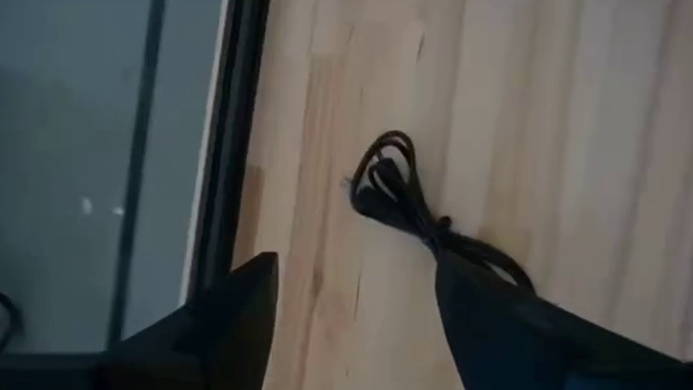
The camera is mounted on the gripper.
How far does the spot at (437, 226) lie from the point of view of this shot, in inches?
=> 9.3
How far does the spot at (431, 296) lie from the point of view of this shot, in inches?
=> 9.4
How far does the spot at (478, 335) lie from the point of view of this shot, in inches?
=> 3.4
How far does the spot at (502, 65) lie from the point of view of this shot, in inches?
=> 9.1
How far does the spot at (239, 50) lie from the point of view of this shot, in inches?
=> 11.0
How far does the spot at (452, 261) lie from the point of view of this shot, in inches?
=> 3.9
